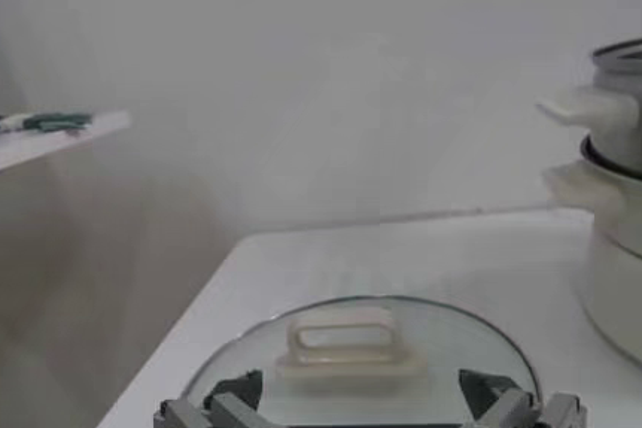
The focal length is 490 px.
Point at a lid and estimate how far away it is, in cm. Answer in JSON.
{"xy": [359, 357], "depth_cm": 38.1}
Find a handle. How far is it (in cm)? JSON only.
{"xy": [592, 108], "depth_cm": 32.0}
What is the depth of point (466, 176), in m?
0.696
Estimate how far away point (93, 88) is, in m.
0.714
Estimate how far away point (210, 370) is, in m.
0.450
